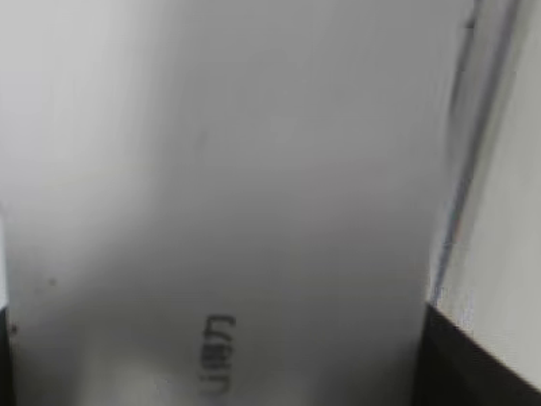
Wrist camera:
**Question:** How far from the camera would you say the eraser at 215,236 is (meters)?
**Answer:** In this image, the depth of the eraser at 215,236 is roughly 0.092 meters.

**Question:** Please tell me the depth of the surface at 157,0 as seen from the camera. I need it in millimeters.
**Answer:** The z-distance from the camera to the surface at 157,0 is 86 millimeters.

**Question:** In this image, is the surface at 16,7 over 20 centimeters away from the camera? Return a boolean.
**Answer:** False

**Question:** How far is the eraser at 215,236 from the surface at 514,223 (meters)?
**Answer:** The actual distance between the eraser at 215,236 and the surface at 514,223 is close to 0.179 meters.

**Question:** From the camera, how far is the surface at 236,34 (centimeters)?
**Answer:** In camera coordinates, the surface at 236,34 has a depth of 8.7 centimeters.

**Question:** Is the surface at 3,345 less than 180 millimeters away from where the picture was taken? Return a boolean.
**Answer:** True

